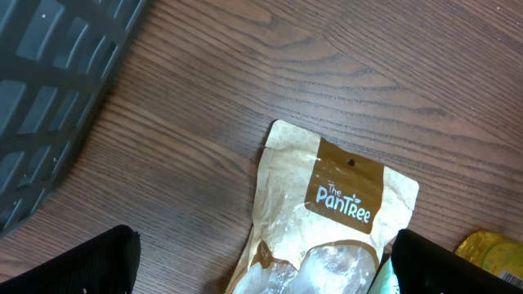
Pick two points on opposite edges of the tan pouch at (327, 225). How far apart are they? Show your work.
Real size: about 12.3 cm
Edges: (254, 206), (387, 241)
Size in pixels = sqrt((387 - 254)^2 + (241 - 206)^2) = 138 px
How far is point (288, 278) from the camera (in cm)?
21.4
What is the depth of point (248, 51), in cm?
22.9
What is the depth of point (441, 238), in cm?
26.2
